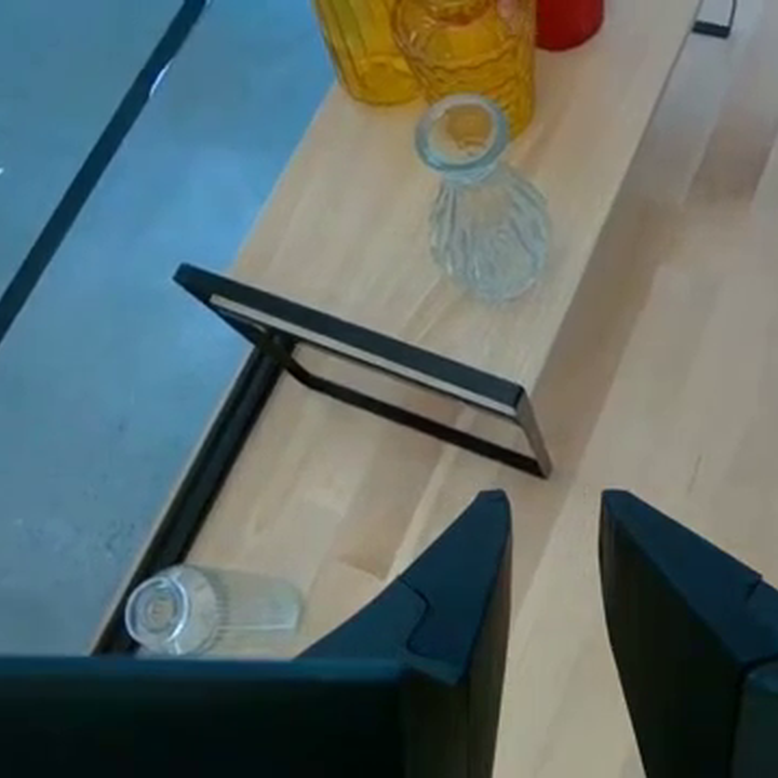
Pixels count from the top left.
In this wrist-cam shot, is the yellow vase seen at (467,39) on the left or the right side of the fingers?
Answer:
left
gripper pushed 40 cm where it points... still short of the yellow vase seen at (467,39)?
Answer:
No
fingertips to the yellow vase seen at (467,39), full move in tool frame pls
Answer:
Left 2.0 cm, up 10.3 cm, forward 28.3 cm
